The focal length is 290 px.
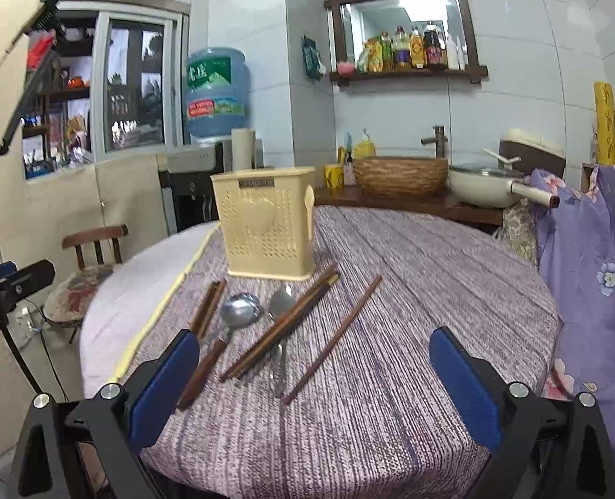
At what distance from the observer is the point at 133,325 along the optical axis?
0.993 feet

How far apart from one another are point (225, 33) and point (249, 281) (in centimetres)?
132.0

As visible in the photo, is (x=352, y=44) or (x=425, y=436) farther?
(x=352, y=44)

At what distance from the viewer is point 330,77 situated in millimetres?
1258

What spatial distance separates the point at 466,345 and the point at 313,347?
0.154 m

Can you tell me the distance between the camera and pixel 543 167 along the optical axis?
748mm

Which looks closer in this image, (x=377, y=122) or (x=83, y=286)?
(x=83, y=286)

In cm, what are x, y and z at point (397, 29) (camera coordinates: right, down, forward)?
(41.3, -102.7, 99.6)

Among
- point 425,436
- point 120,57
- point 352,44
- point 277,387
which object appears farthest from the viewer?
point 352,44

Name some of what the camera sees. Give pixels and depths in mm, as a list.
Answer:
- single chopstick (337, 338): 277 mm
- purple cloth (406, 319): 297 mm

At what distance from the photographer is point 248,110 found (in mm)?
1149

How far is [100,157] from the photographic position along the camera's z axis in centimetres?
85.8

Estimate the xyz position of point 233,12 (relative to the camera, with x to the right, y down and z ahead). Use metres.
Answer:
(-0.369, -1.155, 1.004)

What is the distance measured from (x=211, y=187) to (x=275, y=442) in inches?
39.03

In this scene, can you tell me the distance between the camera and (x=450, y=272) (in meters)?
0.398

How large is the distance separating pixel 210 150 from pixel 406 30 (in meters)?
1.053

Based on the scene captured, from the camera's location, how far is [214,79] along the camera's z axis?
0.930 meters

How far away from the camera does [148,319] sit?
31.7 cm
